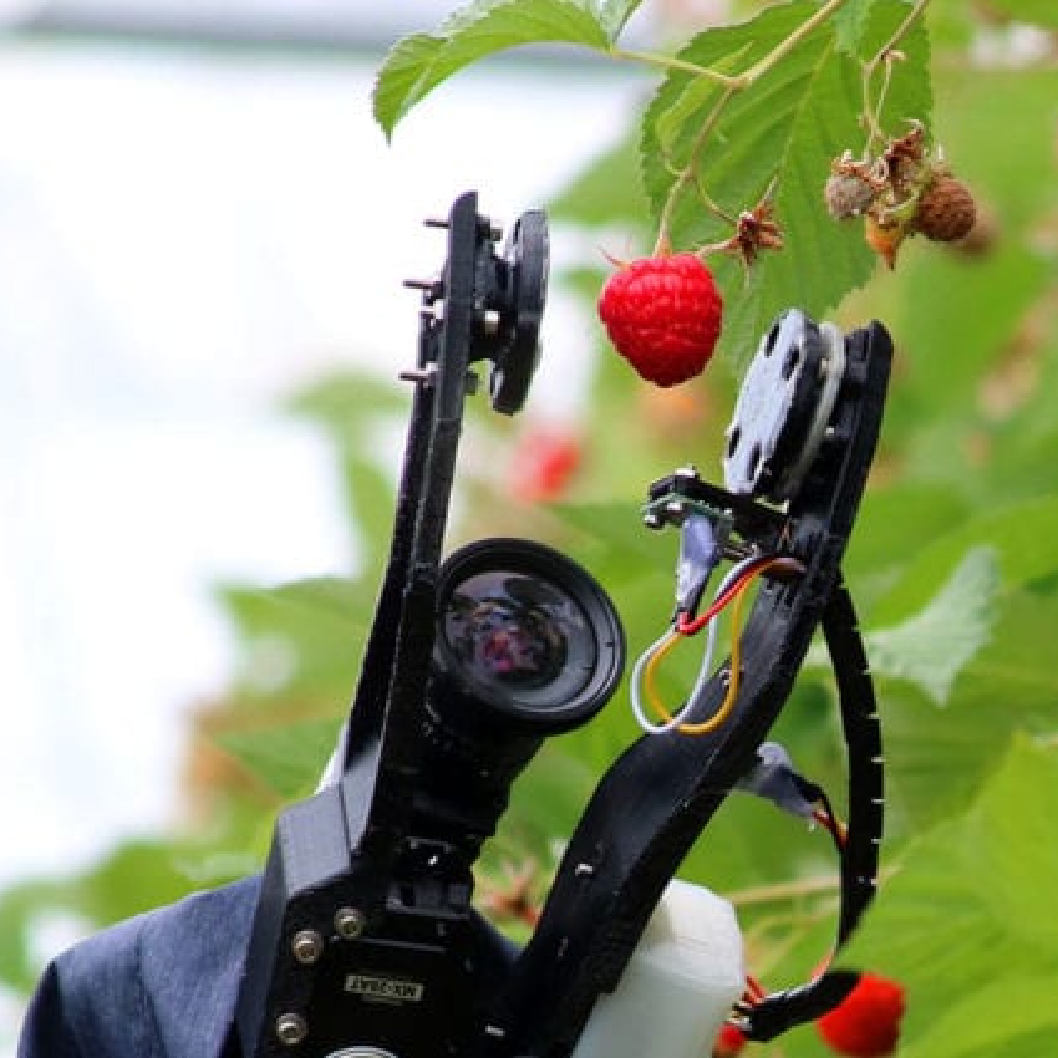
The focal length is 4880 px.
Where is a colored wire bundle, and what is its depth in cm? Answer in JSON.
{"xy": [705, 665], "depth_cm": 86.7}
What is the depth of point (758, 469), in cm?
84.5
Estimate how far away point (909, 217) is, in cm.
90.5
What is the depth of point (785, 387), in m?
0.841
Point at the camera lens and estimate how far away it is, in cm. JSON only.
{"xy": [526, 636], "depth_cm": 86.5}
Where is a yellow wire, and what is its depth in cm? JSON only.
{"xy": [733, 660], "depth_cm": 85.2}
